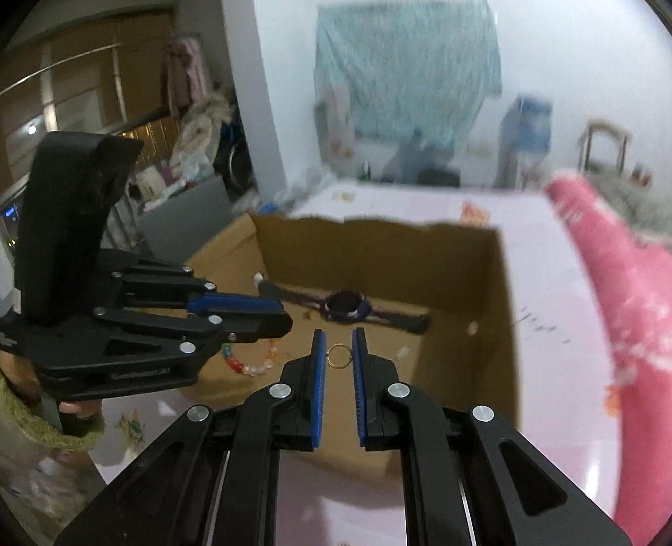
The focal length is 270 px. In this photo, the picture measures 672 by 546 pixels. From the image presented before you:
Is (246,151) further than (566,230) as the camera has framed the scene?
Yes

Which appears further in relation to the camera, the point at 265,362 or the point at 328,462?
the point at 265,362

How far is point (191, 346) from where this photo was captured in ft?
0.352

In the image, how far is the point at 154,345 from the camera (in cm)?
9.5

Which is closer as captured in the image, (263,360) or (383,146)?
(263,360)

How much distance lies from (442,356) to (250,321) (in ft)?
0.660

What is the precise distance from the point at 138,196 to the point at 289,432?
6.773ft

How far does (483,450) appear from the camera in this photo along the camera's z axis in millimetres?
50

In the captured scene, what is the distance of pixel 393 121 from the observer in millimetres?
1671

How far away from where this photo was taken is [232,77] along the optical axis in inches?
67.77

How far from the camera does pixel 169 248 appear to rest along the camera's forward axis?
52.67 inches

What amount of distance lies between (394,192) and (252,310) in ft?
1.799

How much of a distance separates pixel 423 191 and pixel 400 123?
4.501ft

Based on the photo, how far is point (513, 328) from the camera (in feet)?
0.475

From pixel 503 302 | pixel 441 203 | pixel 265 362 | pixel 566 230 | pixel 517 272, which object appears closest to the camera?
pixel 503 302

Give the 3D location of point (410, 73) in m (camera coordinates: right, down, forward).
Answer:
(0.488, -1.329, 1.400)

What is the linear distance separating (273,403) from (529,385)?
0.827ft

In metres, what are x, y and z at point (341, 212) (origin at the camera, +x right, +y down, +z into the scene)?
(0.011, -0.128, 0.566)

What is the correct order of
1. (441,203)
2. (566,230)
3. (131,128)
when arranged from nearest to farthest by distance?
(566,230)
(441,203)
(131,128)

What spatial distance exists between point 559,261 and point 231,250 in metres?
0.477

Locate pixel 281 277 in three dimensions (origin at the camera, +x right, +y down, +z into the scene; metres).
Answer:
(-0.078, 0.006, 0.388)

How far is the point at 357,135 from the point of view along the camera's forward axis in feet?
6.003

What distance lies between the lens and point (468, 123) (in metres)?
1.449
